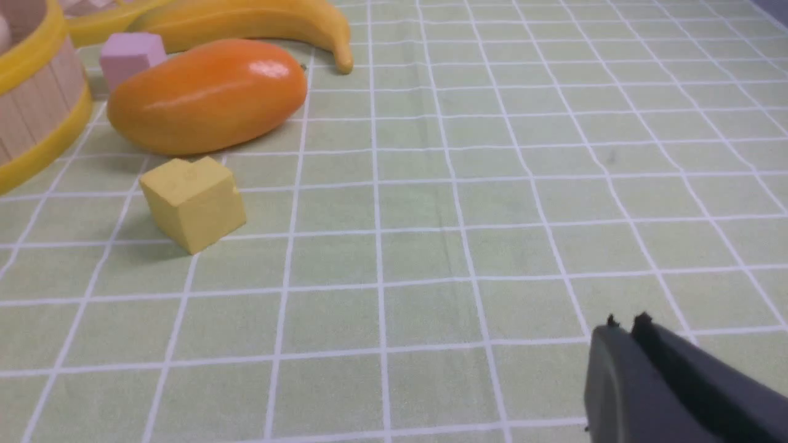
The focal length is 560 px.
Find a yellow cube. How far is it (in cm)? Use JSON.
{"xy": [192, 195], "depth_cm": 27.6}
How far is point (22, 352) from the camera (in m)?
0.25
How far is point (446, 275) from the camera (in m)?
0.29
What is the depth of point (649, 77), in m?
0.44
